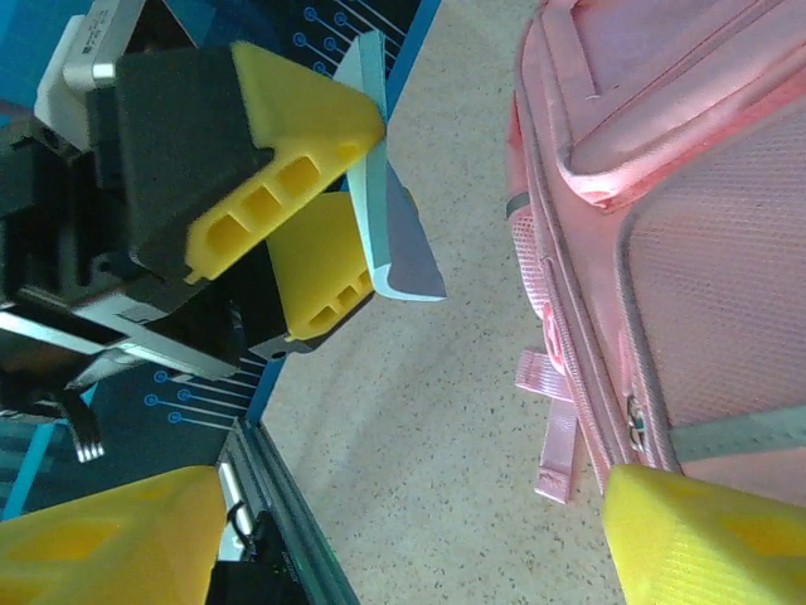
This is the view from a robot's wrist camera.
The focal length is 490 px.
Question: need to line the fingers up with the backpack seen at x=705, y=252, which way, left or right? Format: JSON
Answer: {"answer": "right"}

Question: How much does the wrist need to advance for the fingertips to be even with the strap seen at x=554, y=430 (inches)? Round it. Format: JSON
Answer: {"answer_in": 7}

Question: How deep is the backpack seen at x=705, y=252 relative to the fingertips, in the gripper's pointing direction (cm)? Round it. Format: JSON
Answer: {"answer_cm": 7}

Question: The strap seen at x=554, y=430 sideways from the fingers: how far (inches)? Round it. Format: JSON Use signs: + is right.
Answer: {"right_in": 4}

